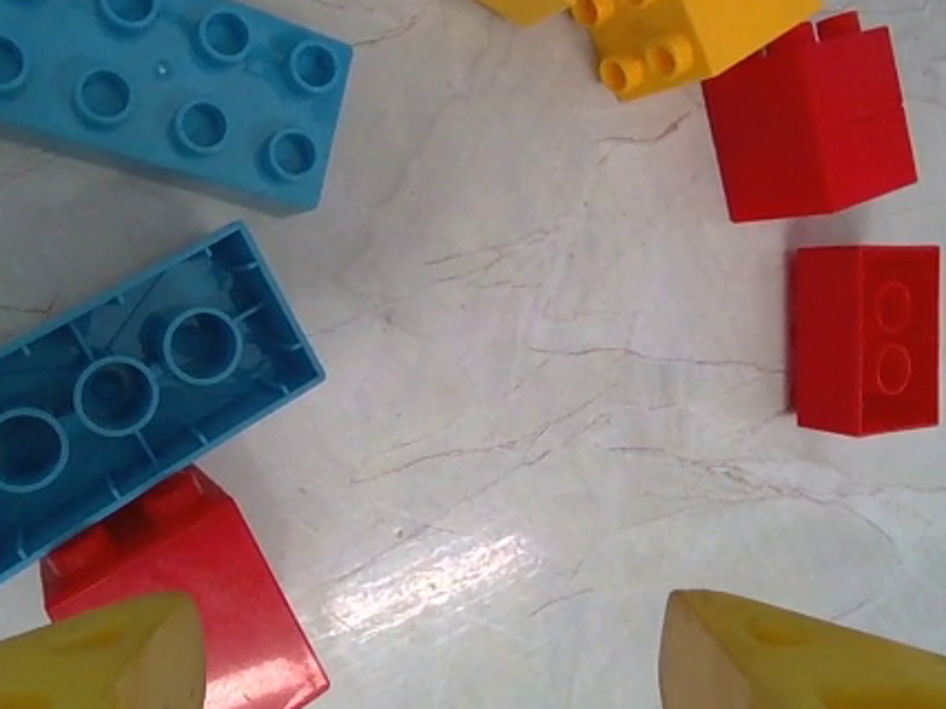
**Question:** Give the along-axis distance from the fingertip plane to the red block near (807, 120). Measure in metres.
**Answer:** 0.127 m.

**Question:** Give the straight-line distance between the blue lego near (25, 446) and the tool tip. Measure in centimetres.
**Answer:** My estimate: 8.0 cm.

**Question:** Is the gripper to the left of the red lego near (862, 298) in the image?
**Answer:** Yep

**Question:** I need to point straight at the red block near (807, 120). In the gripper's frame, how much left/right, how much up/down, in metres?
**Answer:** It's 0.086 m right and 0.025 m up.

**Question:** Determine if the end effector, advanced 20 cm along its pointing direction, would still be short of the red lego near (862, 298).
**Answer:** Nope

